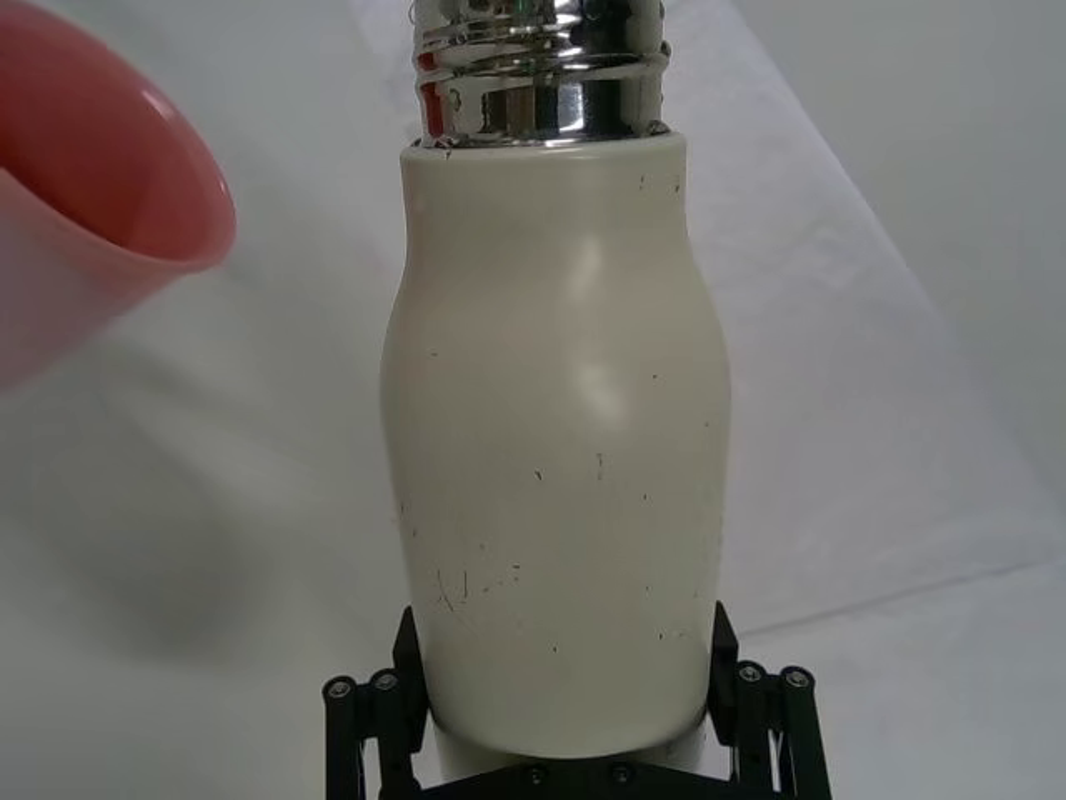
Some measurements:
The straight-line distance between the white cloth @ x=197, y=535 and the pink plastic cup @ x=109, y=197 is 0.107 meters.
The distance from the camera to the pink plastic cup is 0.176 meters.
